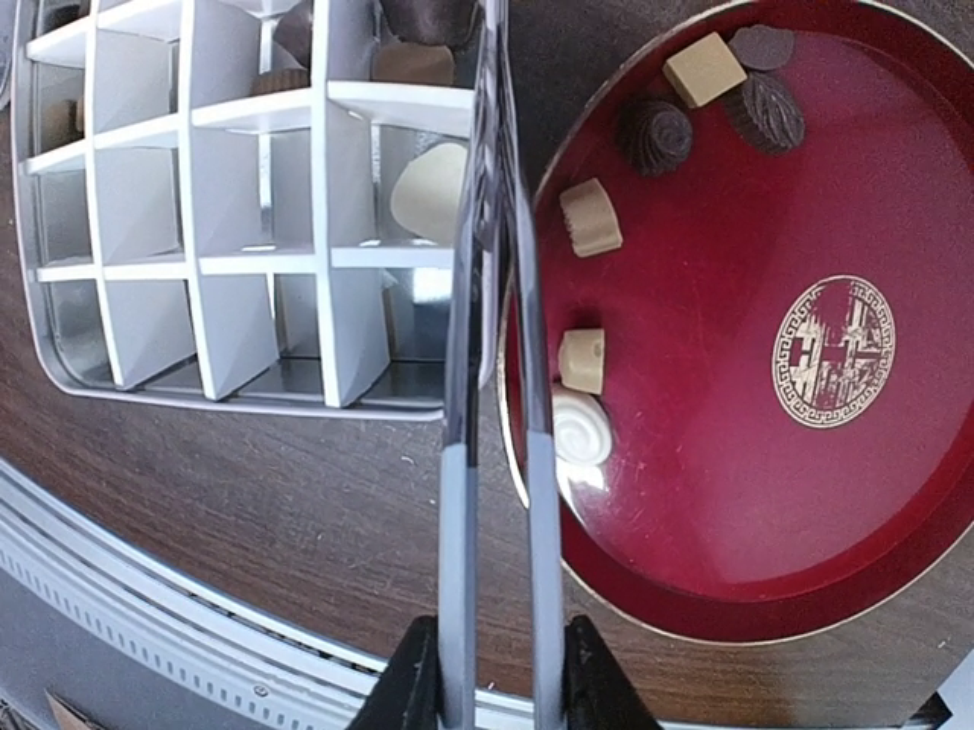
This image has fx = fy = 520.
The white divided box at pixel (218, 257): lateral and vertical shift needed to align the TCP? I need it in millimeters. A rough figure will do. 84 left, 60 up
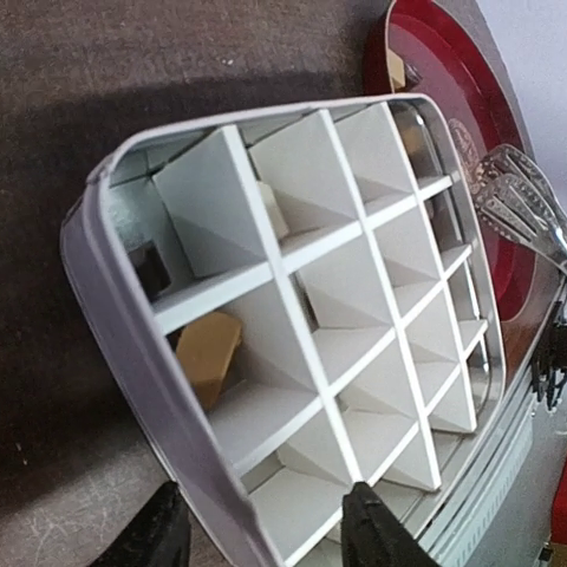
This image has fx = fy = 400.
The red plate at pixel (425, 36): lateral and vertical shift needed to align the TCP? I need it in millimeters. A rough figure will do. 151 right, 187 up
